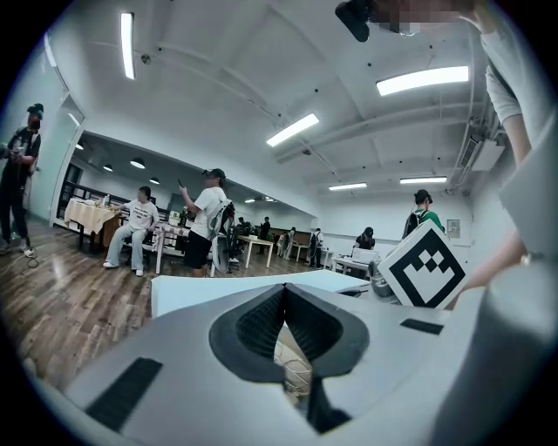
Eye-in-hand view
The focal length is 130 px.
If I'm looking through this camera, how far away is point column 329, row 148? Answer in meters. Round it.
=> ~3.10 m
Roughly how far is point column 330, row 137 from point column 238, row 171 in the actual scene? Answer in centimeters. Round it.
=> ~248 cm
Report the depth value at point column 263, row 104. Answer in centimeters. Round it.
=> ~227 cm
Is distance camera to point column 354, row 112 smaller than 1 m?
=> no
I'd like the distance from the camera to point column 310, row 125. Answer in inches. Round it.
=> ~70 in
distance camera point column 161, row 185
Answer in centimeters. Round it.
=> ~448 cm
